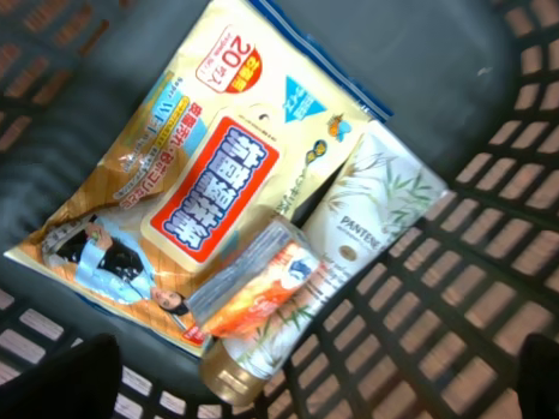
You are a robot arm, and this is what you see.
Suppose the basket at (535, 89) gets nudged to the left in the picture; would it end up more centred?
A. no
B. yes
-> B.
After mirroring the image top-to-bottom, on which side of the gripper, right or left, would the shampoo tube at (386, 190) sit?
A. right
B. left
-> A.
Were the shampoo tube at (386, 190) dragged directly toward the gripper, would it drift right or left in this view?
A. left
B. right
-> A.
